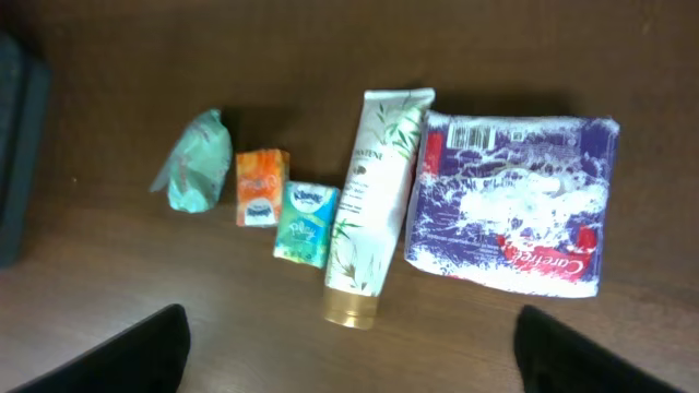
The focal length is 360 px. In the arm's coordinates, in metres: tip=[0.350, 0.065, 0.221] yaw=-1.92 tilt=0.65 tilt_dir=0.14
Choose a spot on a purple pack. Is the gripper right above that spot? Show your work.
Purple pack: pixel (508, 206)
Spot straight below the gripper: (428, 273)
Error right in the picture ≈ 0.055 m
Error up in the picture ≈ 0.047 m
Picture right, in the arm's axes = (cos(yaw), sin(yaw)) = (cos(-1.92), sin(-1.92)) = (-0.342, -0.940)
Picture up, in the arm's axes = (-sin(yaw), cos(yaw)) = (0.940, -0.342)
Move = error right × picture right + error up × picture up = 0.055 × (-0.342, -0.940) + 0.047 × (0.940, -0.342) = (0.025, -0.068) m
Target = tip + move = (0.350, 0.065) + (0.025, -0.068) = (0.375, -0.003) m
Length of the move = √(0.025² + (-0.068)²) = 0.072 m
Lined up (within 0.02 m)? 0.072 ≥ 0.02, so no
